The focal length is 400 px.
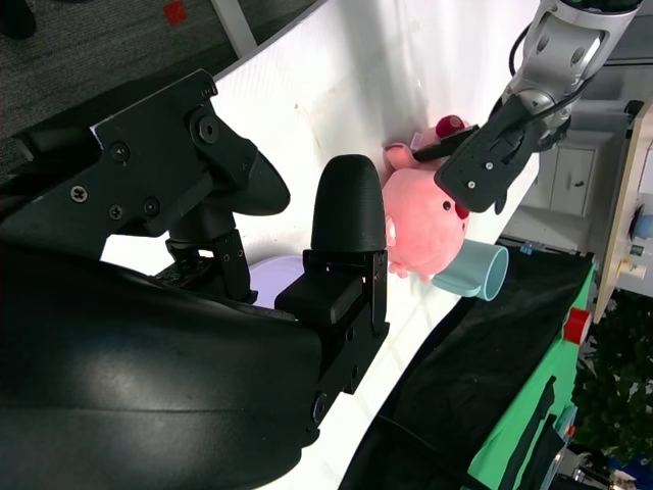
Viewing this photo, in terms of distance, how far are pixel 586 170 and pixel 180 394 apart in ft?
6.92

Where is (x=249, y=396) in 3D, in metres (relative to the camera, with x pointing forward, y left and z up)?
(0.078, 0.016, -0.029)

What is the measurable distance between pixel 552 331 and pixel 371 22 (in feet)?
2.82

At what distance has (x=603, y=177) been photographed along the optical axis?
1751 mm

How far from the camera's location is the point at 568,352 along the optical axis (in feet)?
3.72

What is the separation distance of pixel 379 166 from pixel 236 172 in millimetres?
376

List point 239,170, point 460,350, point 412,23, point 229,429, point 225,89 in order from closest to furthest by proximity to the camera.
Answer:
point 229,429 → point 239,170 → point 225,89 → point 412,23 → point 460,350

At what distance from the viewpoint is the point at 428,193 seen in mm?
423

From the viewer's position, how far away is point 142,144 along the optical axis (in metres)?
0.08

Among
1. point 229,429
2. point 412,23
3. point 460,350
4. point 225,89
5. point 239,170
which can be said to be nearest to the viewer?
point 229,429

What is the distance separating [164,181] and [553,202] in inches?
86.63

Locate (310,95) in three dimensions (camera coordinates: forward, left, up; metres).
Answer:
(0.357, 0.017, 0.135)

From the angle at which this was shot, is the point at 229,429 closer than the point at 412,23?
Yes

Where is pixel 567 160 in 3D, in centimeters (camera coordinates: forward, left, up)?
(180.8, -108.1, 39.4)

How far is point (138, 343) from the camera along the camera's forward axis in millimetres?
62

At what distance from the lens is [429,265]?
46.0 centimetres

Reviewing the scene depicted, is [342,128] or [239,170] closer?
[239,170]

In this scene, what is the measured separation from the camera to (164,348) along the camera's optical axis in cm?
6.5

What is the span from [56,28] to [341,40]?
694mm

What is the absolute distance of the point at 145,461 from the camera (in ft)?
0.21

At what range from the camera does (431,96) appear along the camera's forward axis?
51.1 cm

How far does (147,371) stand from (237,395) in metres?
0.02
